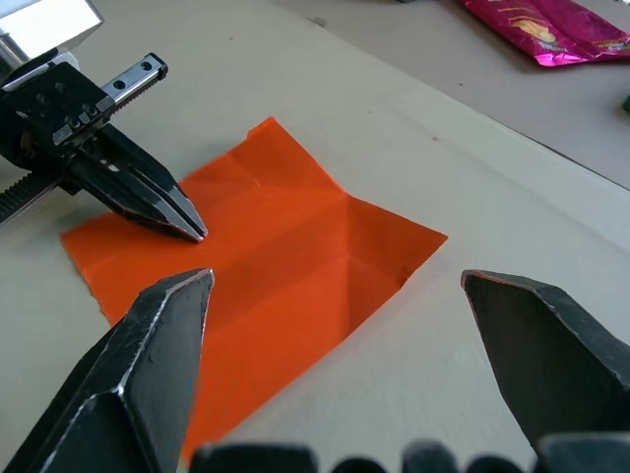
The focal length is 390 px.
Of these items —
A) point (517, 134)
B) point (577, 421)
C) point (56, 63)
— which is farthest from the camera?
point (517, 134)

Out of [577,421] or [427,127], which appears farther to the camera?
[427,127]

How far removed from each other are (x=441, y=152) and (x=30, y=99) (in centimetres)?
22.2

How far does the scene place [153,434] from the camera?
0.06 m

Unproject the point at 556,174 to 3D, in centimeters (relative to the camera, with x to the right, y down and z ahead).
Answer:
(14.1, -3.5, 22.4)

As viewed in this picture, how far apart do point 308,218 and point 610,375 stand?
0.17 metres

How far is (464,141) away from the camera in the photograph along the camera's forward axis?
248 millimetres

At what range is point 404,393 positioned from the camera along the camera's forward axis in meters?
0.15

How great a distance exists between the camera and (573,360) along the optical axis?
64 millimetres

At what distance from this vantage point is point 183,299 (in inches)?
3.25

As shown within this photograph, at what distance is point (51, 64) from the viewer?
183 millimetres

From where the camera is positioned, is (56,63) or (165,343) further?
(56,63)

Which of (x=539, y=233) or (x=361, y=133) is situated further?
(x=361, y=133)

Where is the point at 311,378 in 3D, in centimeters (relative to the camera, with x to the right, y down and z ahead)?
(-0.2, 6.0, 15.8)

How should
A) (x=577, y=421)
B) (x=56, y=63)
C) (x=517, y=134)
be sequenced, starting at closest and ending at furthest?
1. (x=577, y=421)
2. (x=56, y=63)
3. (x=517, y=134)

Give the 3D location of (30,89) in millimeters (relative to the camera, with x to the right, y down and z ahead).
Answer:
(-133, -67, 177)

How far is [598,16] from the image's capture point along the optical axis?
323mm

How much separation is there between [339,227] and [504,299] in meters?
0.13

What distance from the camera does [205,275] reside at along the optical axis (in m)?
0.11

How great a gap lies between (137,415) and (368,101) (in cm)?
26.1

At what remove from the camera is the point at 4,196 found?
0.18 meters

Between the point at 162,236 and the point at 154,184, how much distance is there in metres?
0.03

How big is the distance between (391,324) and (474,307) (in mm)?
75
